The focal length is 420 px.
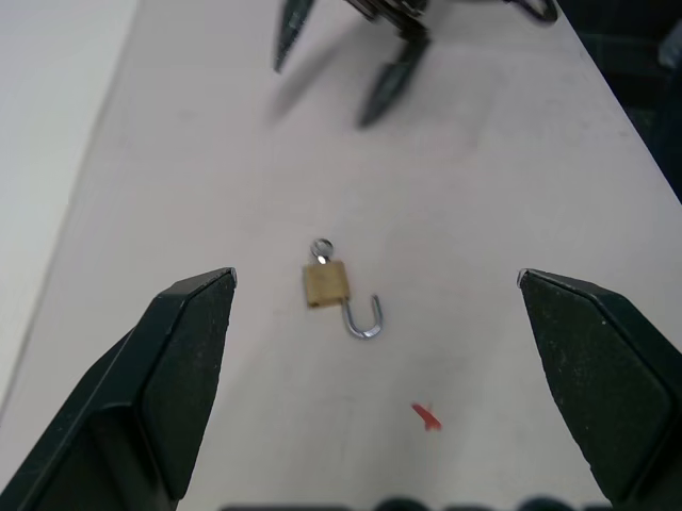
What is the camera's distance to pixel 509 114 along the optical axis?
29.6 centimetres

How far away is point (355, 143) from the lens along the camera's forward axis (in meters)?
0.289

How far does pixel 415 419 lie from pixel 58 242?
0.819ft

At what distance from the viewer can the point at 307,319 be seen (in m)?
0.223

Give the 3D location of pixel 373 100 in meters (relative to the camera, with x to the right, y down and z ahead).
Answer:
(0.023, -0.113, 0.301)

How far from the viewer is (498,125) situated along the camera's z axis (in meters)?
0.292

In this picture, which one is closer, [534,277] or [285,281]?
[534,277]

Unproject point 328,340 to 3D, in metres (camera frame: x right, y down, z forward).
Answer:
(-0.006, 0.042, 0.216)

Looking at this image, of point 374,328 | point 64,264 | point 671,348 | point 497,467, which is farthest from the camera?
point 64,264

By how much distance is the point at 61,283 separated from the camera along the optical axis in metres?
0.257

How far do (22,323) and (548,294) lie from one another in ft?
0.915

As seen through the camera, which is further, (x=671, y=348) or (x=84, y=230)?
(x=84, y=230)

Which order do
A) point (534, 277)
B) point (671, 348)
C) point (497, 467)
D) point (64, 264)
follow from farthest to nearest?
point (64, 264), point (497, 467), point (534, 277), point (671, 348)

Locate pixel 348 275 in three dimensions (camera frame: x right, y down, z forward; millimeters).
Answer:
(5, 10, 236)

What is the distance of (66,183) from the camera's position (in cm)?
30.1

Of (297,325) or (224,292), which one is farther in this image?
(297,325)

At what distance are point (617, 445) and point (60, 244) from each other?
0.310 m

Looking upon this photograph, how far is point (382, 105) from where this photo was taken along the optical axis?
299 millimetres

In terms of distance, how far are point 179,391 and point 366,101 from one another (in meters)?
0.279

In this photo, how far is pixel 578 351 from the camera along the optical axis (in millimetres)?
80

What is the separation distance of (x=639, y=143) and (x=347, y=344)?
24.3 cm

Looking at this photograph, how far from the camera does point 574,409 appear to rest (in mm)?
81

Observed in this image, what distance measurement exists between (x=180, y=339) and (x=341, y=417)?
141 millimetres
